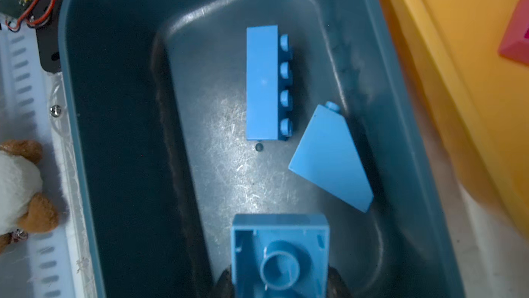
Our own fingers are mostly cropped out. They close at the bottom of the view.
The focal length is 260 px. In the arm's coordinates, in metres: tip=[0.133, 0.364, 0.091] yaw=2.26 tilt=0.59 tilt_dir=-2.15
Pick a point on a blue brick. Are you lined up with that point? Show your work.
Blue brick: at (280, 238)
Spot straight below the gripper: (280, 281)
Gap right in the picture ≈ 0.002 m
Gap up in the picture ≈ 0.019 m
Picture right, in the arm's axes = (cos(yaw), sin(yaw)) = (cos(2.26), sin(2.26)) = (-0.636, 0.772)
Picture up, in the arm's axes = (-sin(yaw), cos(yaw)) = (-0.772, -0.636)
Move = gap right × picture right + gap up × picture up = 0.002 × (-0.636, 0.772) + 0.019 × (-0.772, -0.636) = (-0.016, -0.011) m
New position = tip + move = (0.133, 0.364) + (-0.016, -0.011) = (0.117, 0.353) m
Length of the move = √((-0.016)² + (-0.011)²) = 0.019 m
Lined up (within 0.02 m)? 0.019 < 0.02, so yes
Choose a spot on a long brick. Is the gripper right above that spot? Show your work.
Long brick: at (263, 80)
Spot straight below the gripper: (280, 281)
Gap right in the picture ≈ -0.019 m
Gap up in the picture ≈ 0.086 m
Picture right, in the arm's axes = (cos(yaw), sin(yaw)) = (cos(2.26), sin(2.26)) = (-0.636, 0.772)
Picture up, in the arm's axes = (-sin(yaw), cos(yaw)) = (-0.772, -0.636)
Move = gap right × picture right + gap up × picture up = -0.019 × (-0.636, 0.772) + 0.086 × (-0.772, -0.636) = (-0.054, -0.069) m
New position = tip + move = (0.133, 0.364) + (-0.054, -0.069) = (0.079, 0.295) m
Length of the move = √((-0.054)² + (-0.069)²) = 0.088 m
Lined up (within 0.02 m)? 0.088 ≥ 0.02, so no
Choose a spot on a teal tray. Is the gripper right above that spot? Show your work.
Teal tray: at (106, 147)
Spot straight below the gripper: (280, 281)
Gap right in the picture ≈ -0.108 m
Gap up in the picture ≈ 0.049 m
Picture right, in the arm's axes = (cos(yaw), sin(yaw)) = (cos(2.26), sin(2.26)) = (-0.636, 0.772)
Picture up, in the arm's axes = (-sin(yaw), cos(yaw)) = (-0.772, -0.636)
Move = gap right × picture right + gap up × picture up = -0.108 × (-0.636, 0.772) + 0.049 × (-0.772, -0.636) = (0.031, -0.115) m
New position = tip + move = (0.133, 0.364) + (0.031, -0.115) = (0.164, 0.249) m
Length of the move = √(0.031² + (-0.115)²) = 0.119 m
Lined up (within 0.02 m)? 0.119 ≥ 0.02, so no
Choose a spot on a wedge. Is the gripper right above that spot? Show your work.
Wedge: at (331, 163)
Spot straight below the gripper: (280, 281)
Gap right in the picture ≈ 0.019 m
Gap up in the picture ≈ 0.041 m
Picture right, in the arm's axes = (cos(yaw), sin(yaw)) = (cos(2.26), sin(2.26)) = (-0.636, 0.772)
Picture up, in the arm's axes = (-sin(yaw), cos(yaw)) = (-0.772, -0.636)
Move = gap right × picture right + gap up × picture up = 0.019 × (-0.636, 0.772) + 0.041 × (-0.772, -0.636) = (-0.044, -0.011) m
New position = tip + move = (0.133, 0.364) + (-0.044, -0.011) = (0.089, 0.353) m
Length of the move = √((-0.044)² + (-0.011)²) = 0.045 m
Lined up (within 0.02 m)? 0.045 ≥ 0.02, so no
